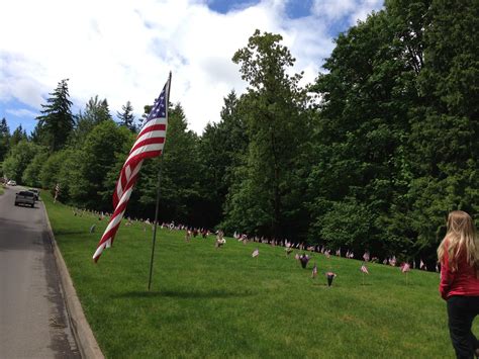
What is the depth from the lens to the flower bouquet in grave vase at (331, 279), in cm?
1100.0
